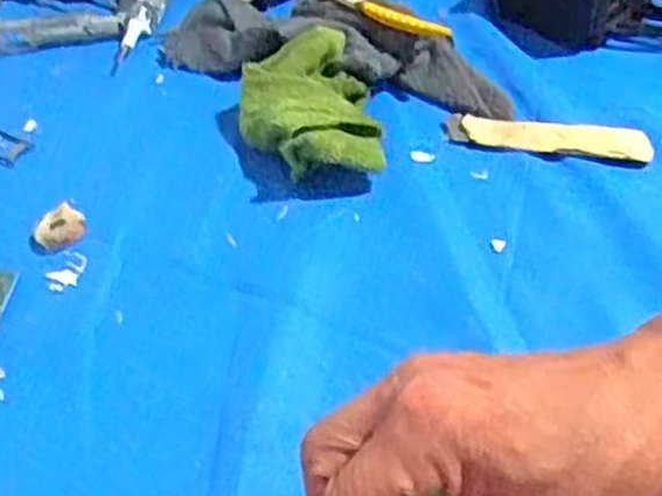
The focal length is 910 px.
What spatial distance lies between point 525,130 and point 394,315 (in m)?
0.137

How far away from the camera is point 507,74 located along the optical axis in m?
0.521

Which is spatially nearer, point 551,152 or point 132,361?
point 132,361

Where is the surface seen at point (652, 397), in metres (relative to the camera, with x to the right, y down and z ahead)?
(0.095, 0.044, 0.269)

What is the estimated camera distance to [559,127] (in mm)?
481

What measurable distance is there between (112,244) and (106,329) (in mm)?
56

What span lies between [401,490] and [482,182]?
9.26 inches

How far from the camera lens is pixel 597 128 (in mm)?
478

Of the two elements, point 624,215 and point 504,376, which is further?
point 624,215

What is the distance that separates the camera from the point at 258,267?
0.446 metres

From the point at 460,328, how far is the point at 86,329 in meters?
0.177

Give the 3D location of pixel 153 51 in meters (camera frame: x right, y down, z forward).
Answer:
(-0.115, -0.127, 0.581)

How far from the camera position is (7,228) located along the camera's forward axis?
0.482 metres

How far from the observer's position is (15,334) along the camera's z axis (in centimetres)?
43.7

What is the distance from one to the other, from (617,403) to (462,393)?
0.045 metres

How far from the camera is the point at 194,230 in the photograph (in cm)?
47.1

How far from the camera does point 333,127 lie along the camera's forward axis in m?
0.471

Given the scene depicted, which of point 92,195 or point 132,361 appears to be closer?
point 132,361

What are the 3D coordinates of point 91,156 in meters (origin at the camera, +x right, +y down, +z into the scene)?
(-0.139, -0.053, 0.524)

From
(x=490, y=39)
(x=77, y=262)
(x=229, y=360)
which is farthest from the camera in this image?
(x=490, y=39)

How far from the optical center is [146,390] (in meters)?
0.406

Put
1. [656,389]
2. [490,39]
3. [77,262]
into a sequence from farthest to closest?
[490,39], [77,262], [656,389]

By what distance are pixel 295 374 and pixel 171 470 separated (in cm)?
6.7
